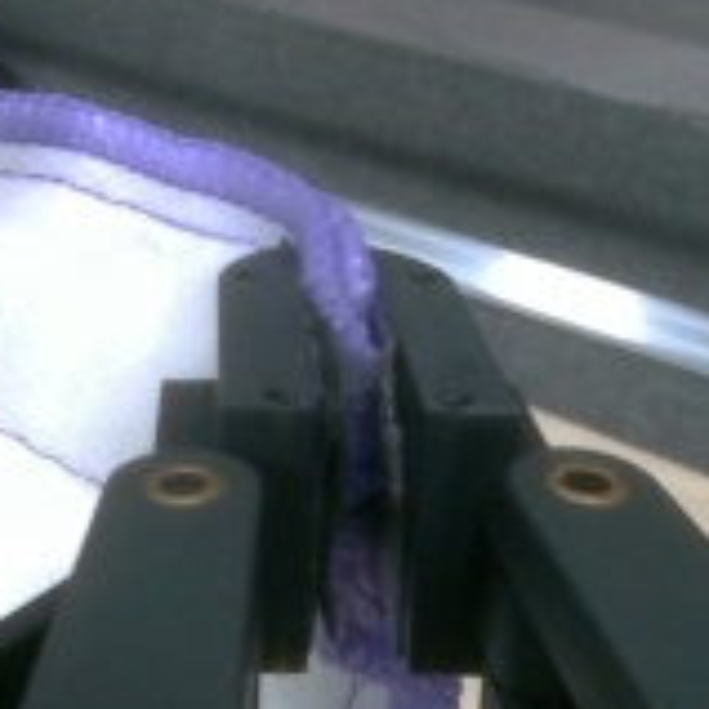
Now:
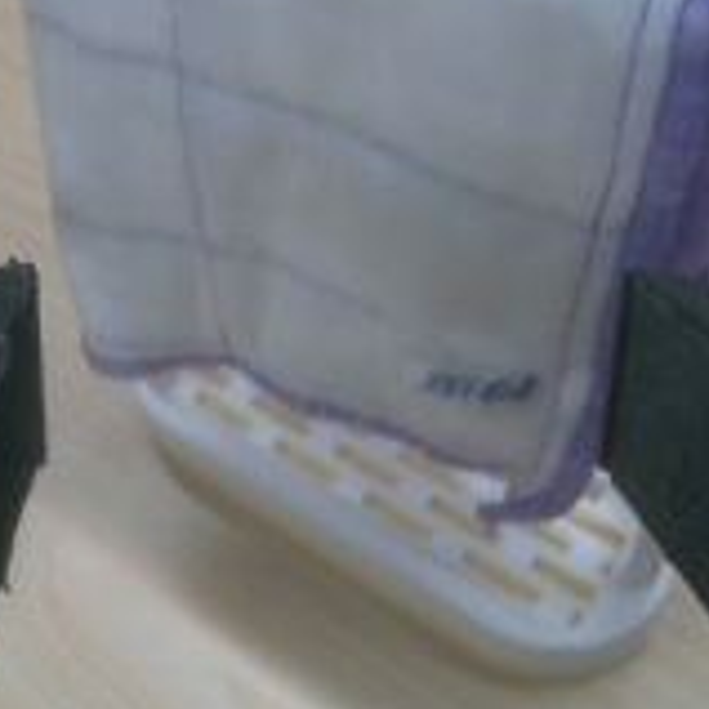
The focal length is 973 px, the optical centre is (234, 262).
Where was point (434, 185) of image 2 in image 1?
out of view
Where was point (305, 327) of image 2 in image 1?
out of view
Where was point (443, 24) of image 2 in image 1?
out of view
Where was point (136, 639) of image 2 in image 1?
out of view
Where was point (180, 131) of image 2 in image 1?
out of view
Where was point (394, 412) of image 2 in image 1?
out of view
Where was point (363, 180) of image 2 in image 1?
out of view
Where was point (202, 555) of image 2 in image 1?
out of view
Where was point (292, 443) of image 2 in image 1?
out of view
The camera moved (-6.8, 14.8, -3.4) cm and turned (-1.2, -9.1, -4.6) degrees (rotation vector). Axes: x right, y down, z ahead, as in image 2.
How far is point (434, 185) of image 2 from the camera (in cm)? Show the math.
Same point in image 1: out of view, so can't triangulate
Estimated depth ≈ 16.3 cm
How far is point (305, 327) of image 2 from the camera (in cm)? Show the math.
Same point in image 1: out of view, so can't triangulate
Estimated depth ≈ 21.2 cm
